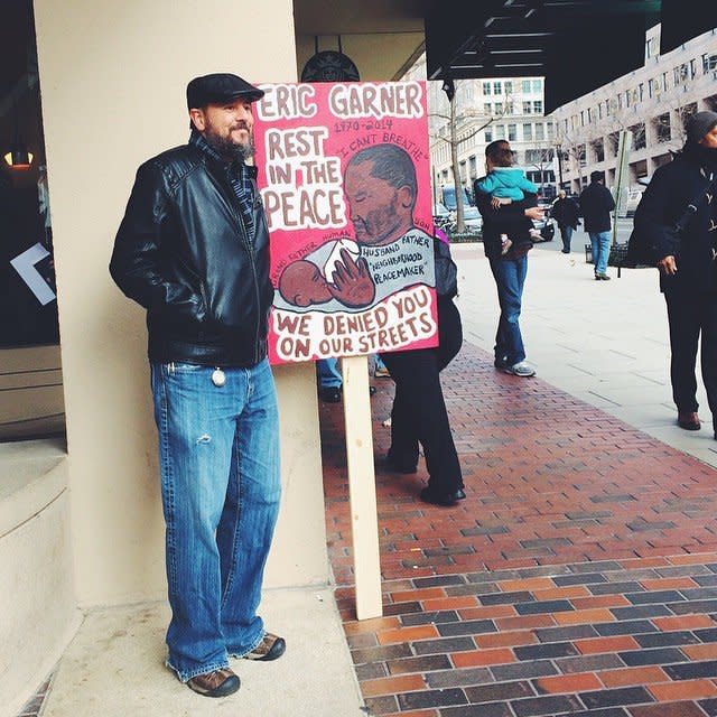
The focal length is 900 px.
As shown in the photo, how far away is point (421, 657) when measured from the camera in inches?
131

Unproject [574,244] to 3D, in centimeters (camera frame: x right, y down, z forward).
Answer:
(735, -387, 3075)

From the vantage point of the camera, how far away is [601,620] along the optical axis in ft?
11.7

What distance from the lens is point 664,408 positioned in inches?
281

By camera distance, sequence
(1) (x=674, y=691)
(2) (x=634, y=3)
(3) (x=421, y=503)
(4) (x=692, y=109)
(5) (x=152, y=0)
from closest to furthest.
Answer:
1. (1) (x=674, y=691)
2. (5) (x=152, y=0)
3. (3) (x=421, y=503)
4. (2) (x=634, y=3)
5. (4) (x=692, y=109)

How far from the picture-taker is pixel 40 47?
11.5ft

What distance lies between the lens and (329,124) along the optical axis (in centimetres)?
352

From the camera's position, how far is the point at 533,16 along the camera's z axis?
8086mm

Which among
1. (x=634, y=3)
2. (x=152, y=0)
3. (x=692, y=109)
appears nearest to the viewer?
(x=152, y=0)

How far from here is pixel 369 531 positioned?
3662 millimetres

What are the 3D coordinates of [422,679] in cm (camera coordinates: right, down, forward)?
(23, 112, 316)

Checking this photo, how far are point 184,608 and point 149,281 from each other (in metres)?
1.12

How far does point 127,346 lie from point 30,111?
2.06 m

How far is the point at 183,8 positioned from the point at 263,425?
170 centimetres

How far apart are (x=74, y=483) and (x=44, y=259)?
1.35m

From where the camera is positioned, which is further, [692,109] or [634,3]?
[692,109]

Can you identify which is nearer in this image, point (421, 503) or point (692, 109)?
point (421, 503)

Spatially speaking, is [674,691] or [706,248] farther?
[706,248]

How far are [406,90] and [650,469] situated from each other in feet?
10.2

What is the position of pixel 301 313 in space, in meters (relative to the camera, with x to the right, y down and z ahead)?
(-0.22, -0.18, 3.58)

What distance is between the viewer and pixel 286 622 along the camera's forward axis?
11.9ft

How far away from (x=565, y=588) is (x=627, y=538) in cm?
74

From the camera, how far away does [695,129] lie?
19.8 ft
